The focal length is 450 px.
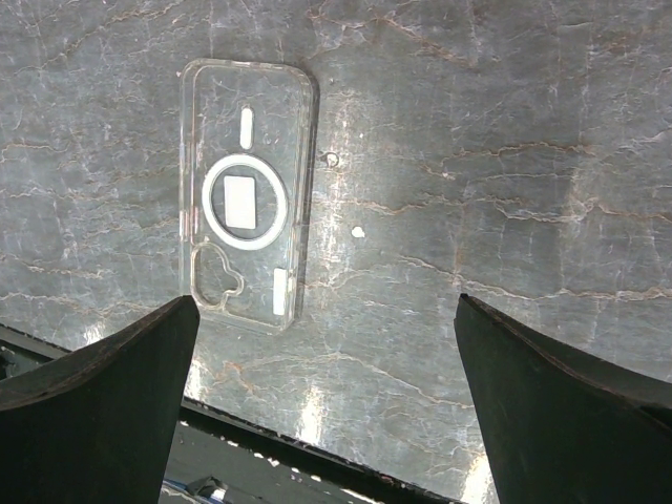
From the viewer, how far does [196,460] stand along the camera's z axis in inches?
13.36

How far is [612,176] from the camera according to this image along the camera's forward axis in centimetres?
19.7

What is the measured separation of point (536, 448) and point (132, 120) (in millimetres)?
276

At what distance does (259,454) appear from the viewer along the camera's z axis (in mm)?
316

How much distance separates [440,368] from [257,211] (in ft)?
0.45

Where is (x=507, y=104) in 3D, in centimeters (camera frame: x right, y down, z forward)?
(7.7, -6.6, 20.3)

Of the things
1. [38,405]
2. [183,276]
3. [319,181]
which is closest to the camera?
[38,405]

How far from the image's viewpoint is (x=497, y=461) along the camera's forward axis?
0.374 feet

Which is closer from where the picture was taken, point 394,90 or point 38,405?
point 38,405

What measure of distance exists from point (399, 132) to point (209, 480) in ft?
0.95

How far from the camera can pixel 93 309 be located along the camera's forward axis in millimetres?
336

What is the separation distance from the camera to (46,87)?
293mm

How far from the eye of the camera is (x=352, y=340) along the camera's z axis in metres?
0.27

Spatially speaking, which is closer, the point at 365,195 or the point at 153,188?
the point at 365,195

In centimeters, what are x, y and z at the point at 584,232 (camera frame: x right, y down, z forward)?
(11.3, -0.9, 20.7)

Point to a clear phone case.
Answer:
(247, 221)

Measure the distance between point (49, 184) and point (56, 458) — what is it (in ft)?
0.99

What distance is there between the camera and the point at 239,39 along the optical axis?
9.36 inches
